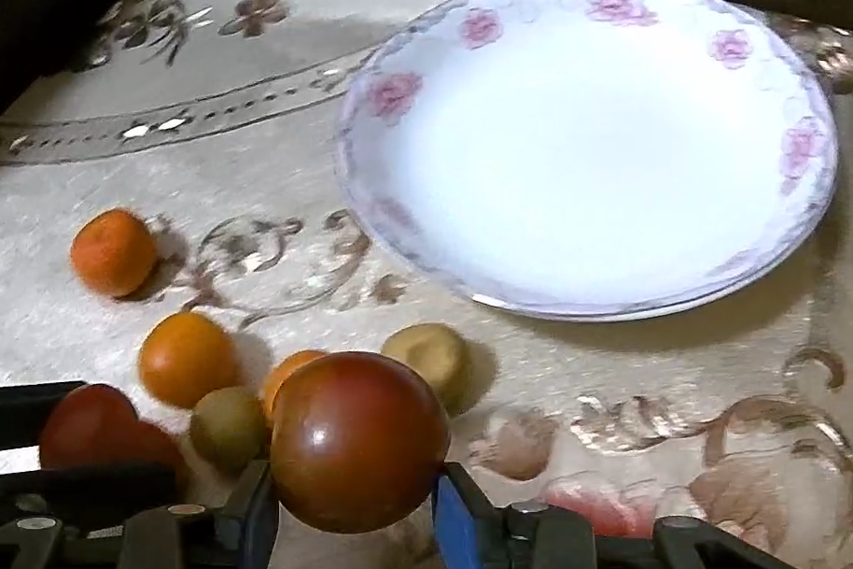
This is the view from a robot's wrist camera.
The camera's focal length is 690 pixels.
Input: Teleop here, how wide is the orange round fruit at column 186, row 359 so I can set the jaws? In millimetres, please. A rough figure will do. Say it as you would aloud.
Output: Thirty-three millimetres
